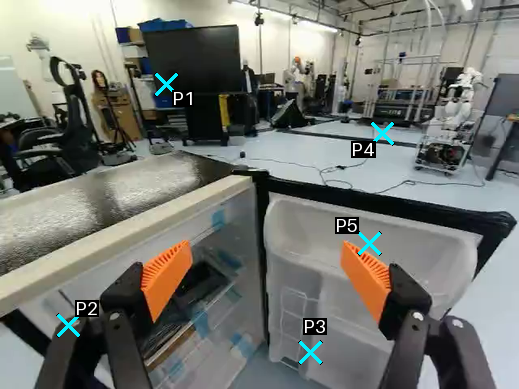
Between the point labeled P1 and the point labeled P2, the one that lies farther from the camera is the point labeled P1.
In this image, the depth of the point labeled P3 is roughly 61cm.
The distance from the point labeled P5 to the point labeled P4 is 505cm.
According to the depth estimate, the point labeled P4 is 446cm from the camera.
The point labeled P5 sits 39cm from the camera.
